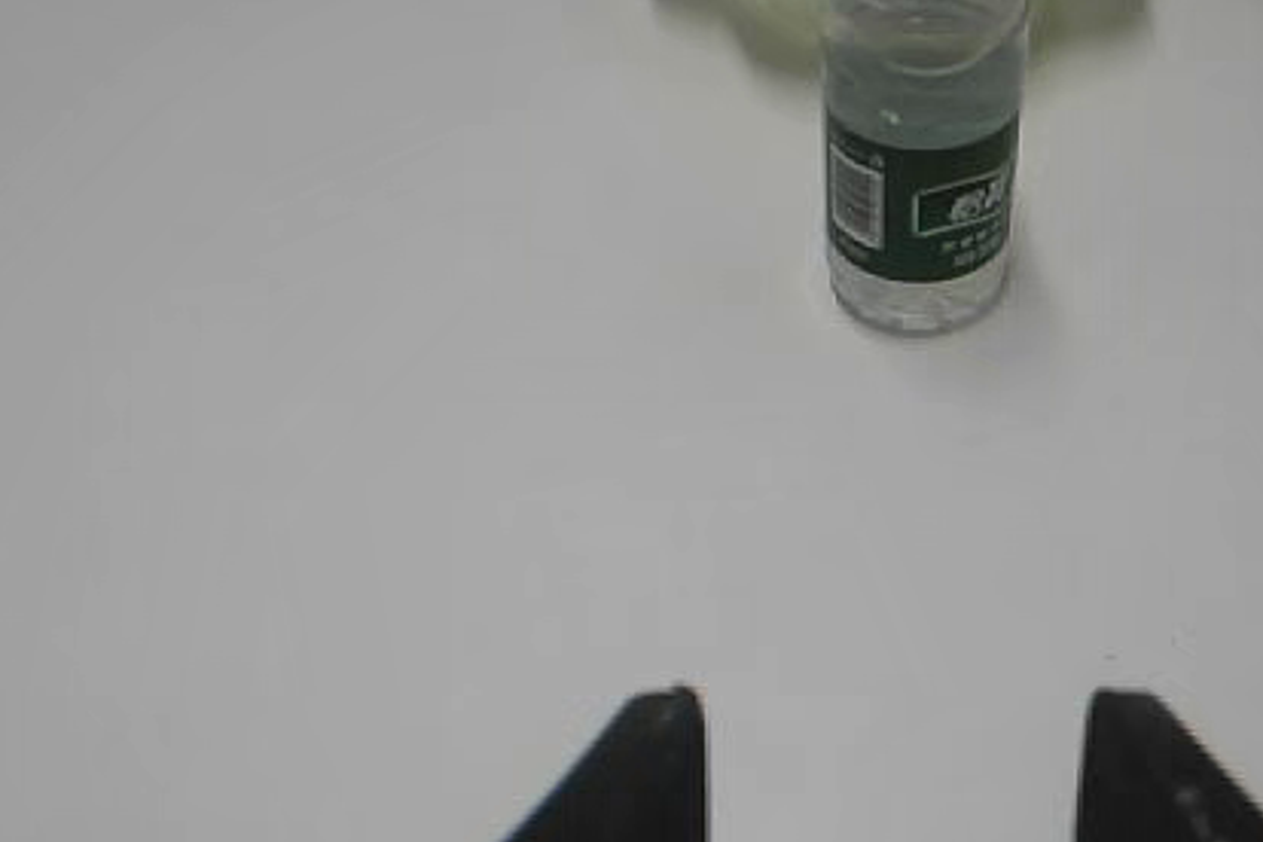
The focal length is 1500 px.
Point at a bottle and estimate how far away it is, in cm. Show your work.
Pixel: (925, 32)
Edges: (825, 38), (1026, 38)
Size in the image = 1026 - 825 = 201 px
Physical size ≈ 5.5 cm
Distance from the camera = focal length × physical size / size in the image = 1500 × 5.5 / 201 = 41.0 cm
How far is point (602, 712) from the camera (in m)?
0.386
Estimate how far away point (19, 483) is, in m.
0.436
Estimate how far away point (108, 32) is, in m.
0.583
